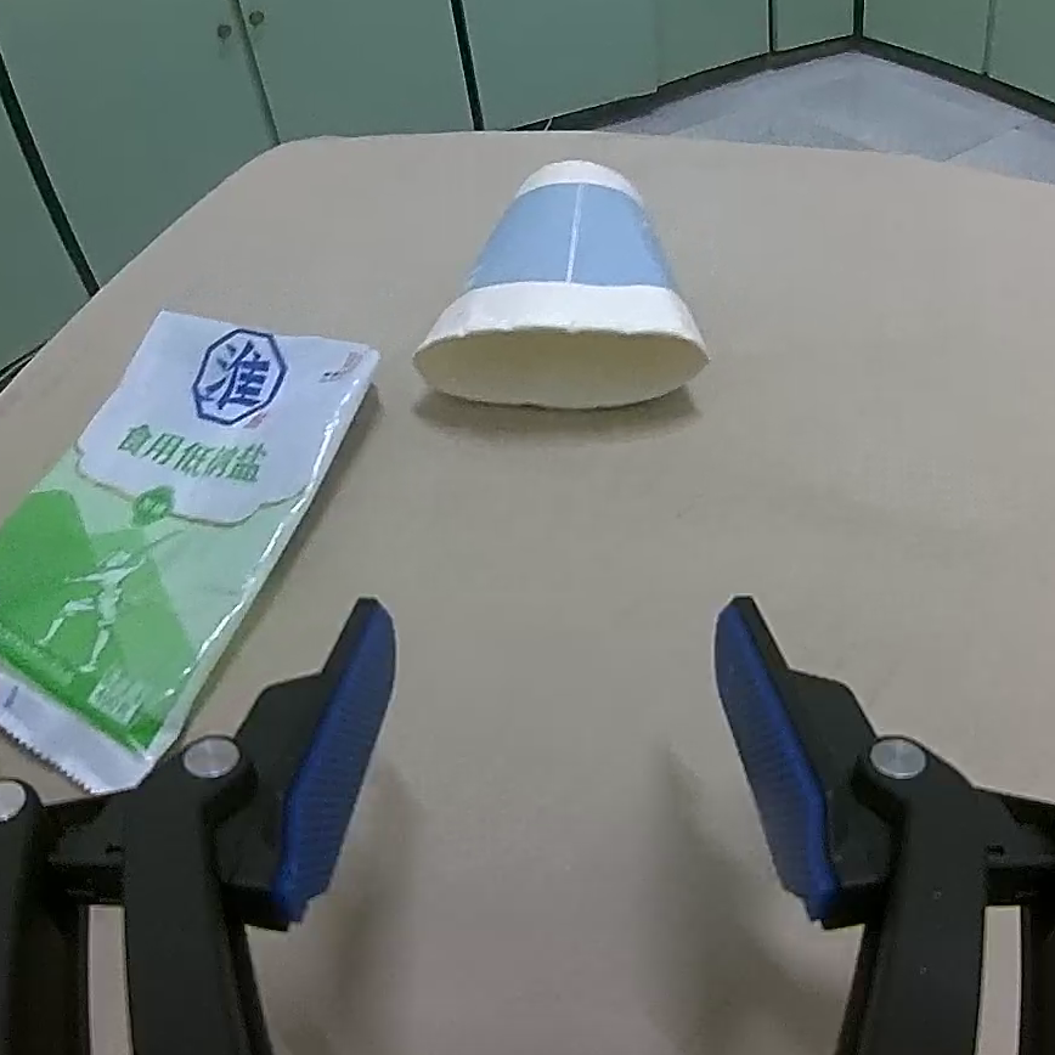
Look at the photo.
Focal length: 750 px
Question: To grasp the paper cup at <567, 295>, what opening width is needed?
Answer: Roughly 84 millimetres

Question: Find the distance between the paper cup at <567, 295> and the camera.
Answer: Roughly 207 millimetres

